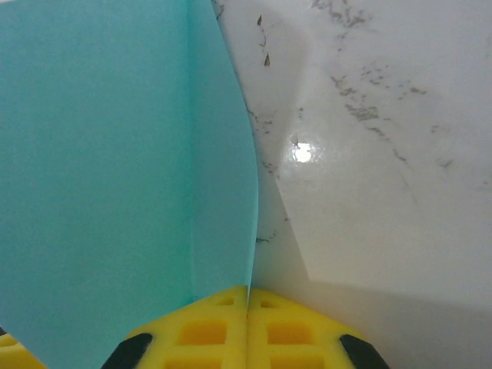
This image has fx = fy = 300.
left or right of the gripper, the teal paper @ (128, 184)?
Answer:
left
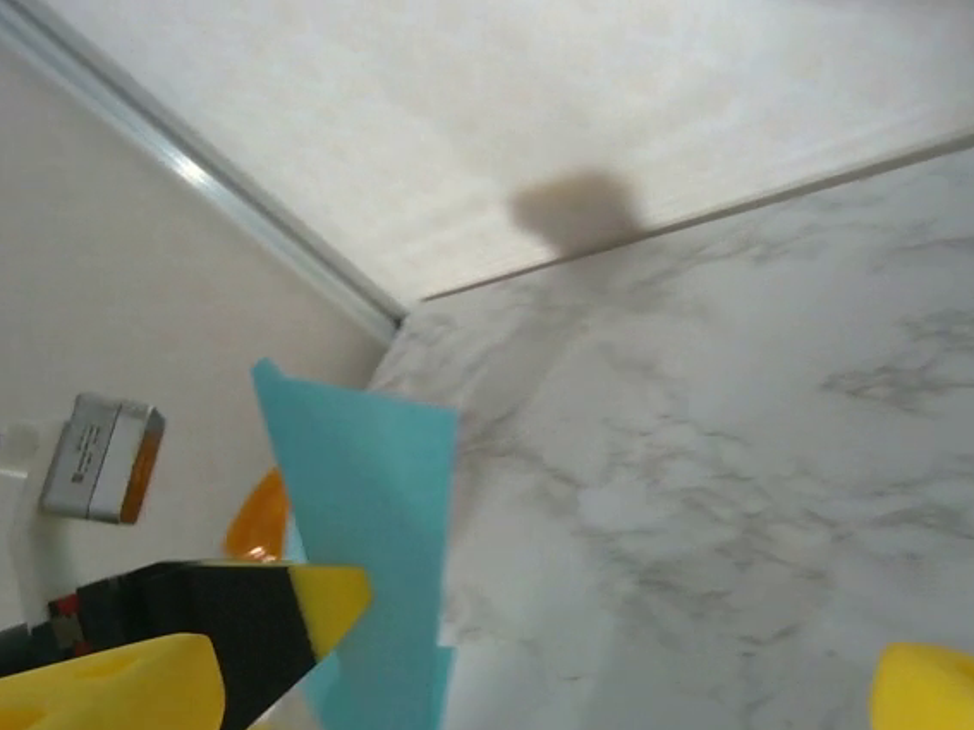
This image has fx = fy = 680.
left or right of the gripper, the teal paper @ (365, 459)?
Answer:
left
